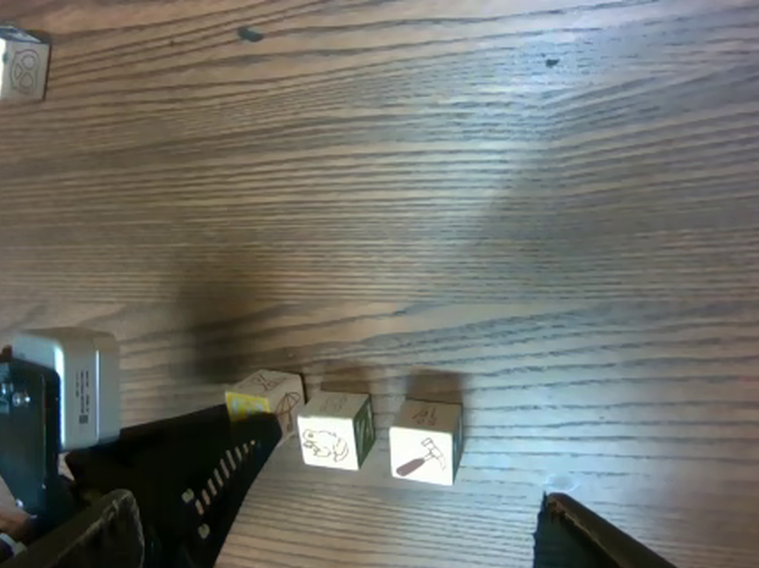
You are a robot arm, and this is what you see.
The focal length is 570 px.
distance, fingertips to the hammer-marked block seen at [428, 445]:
18.3 centimetres
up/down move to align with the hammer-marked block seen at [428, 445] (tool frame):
9.7 centimetres down
